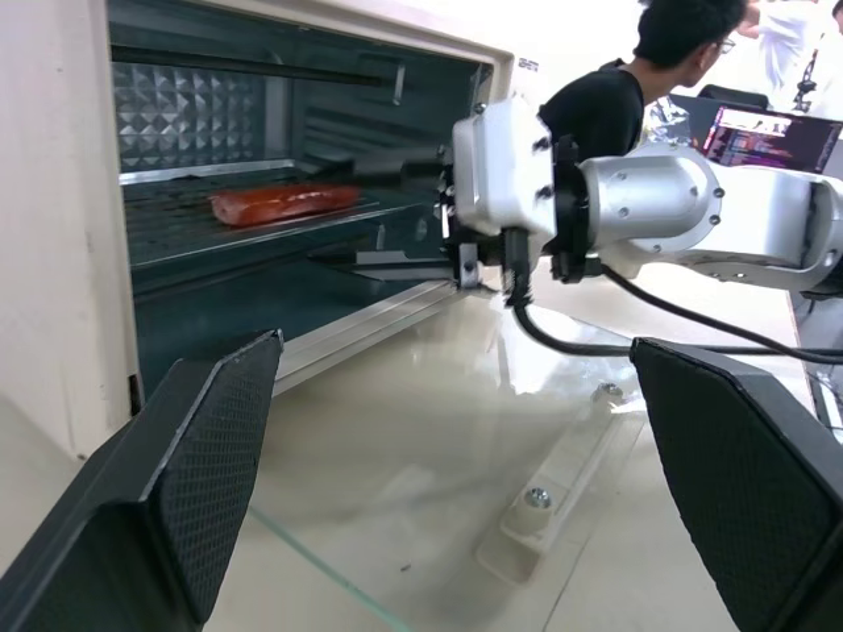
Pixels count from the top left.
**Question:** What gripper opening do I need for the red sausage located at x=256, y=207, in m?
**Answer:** 0.022

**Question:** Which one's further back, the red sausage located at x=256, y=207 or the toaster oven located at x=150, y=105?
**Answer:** toaster oven

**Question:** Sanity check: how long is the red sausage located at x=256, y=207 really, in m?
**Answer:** 0.099

